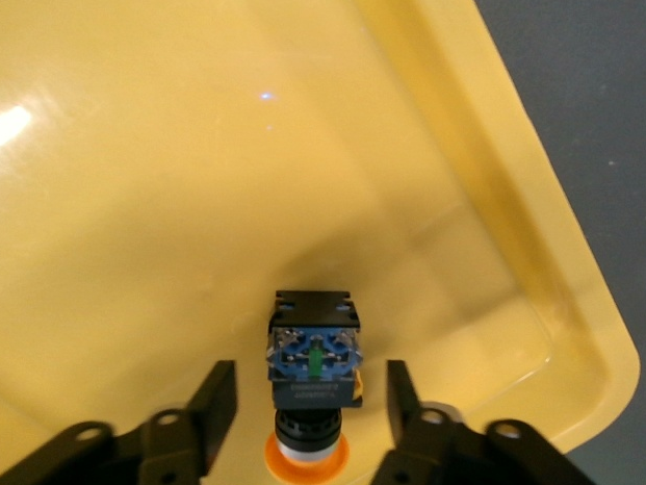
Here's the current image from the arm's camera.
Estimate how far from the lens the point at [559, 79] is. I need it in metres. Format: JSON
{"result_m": 0.157}

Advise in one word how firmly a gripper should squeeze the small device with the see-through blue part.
Gently

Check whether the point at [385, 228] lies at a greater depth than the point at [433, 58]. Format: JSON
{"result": true}

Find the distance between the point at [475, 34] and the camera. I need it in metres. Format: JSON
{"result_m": 0.128}

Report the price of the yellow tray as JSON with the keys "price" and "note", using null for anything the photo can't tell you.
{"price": null, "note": "The price can't be told from the photo."}

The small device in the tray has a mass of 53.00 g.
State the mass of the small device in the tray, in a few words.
53.00 g

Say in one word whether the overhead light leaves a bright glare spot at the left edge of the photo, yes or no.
Yes

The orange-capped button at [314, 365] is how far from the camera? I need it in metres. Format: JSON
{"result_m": 0.155}

